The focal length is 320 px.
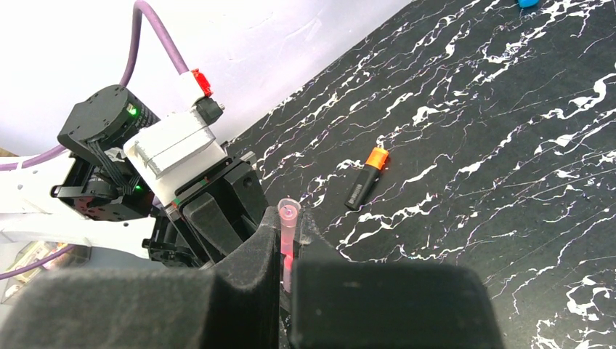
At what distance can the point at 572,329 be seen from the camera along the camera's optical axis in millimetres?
308

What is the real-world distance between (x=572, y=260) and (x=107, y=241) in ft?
1.857

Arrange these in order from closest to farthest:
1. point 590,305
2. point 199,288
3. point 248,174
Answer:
point 199,288
point 248,174
point 590,305

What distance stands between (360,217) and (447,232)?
0.123m

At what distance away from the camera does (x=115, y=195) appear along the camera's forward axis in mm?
295

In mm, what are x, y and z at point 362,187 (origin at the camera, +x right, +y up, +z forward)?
(82, -15, 483)

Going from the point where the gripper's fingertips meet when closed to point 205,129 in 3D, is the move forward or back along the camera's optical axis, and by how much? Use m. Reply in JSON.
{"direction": "forward", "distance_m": 0.042}

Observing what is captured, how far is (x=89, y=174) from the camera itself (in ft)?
1.010

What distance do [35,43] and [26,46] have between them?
0.014m

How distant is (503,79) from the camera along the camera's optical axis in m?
0.469

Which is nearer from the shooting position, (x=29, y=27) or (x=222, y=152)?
(x=222, y=152)

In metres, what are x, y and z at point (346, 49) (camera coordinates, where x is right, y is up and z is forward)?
(0.081, 0.278, 0.679)

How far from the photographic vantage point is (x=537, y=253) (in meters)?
0.349

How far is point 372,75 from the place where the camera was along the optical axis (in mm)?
603

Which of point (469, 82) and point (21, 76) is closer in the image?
point (469, 82)

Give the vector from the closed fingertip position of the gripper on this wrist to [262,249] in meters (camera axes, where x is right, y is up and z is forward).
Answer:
(-0.006, -0.003, -0.058)

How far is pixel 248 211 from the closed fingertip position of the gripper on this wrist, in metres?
0.098

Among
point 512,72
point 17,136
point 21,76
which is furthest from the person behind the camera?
point 17,136

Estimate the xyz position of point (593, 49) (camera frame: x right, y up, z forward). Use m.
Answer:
(0.389, 0.175, 0.426)

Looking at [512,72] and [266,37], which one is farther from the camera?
[266,37]

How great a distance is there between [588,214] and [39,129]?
870 mm

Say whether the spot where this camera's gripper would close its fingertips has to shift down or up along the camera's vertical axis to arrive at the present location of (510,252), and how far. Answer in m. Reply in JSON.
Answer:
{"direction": "down", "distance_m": 0.069}

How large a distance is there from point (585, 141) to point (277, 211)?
43.1cm

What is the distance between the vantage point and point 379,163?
488 mm

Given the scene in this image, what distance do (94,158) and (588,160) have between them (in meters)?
0.516

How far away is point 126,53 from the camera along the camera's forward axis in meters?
0.562

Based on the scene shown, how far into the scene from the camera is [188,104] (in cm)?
20.2
